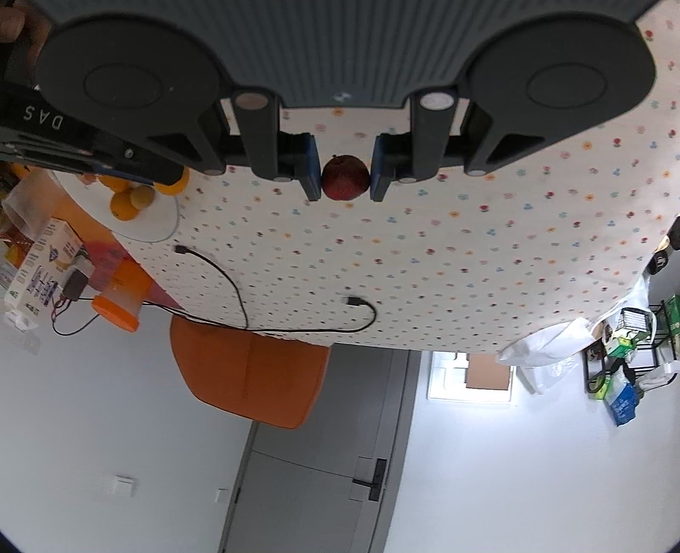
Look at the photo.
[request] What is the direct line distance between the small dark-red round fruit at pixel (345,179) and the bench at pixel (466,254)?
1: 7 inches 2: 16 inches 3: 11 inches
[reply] 1
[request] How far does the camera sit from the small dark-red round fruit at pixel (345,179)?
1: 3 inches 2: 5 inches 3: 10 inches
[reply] 2
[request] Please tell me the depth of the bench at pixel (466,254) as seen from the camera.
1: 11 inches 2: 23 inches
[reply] 1
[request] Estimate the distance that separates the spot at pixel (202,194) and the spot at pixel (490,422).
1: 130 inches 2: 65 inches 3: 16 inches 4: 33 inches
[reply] 2
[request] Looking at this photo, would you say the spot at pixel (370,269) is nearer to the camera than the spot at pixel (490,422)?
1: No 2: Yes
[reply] 2
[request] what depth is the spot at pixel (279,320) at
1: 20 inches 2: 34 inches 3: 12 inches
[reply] 1
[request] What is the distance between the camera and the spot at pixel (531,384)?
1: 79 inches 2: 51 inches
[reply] 2
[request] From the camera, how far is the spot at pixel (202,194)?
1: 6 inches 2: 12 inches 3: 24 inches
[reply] 2
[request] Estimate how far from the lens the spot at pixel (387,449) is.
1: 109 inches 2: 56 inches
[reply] 2
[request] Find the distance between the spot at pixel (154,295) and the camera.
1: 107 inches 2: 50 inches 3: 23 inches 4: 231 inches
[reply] 3
